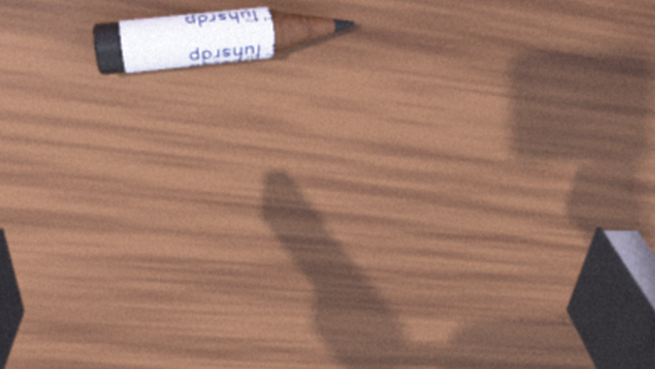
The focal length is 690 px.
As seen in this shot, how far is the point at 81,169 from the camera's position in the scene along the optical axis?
0.874 ft

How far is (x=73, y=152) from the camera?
262 mm

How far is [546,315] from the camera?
364mm

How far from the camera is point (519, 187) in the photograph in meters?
0.325

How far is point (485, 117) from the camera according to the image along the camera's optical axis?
0.997 feet

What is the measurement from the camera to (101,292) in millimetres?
293

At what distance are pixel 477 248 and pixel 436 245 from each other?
0.068 feet

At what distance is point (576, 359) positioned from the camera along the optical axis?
15.07 inches

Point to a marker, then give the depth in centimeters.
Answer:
(204, 37), 23.8 centimeters

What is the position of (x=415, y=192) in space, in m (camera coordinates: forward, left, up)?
(0.312, -0.038, -0.003)

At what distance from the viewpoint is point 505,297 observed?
0.352 meters

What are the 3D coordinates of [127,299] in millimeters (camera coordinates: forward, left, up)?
(298, 88, -50)
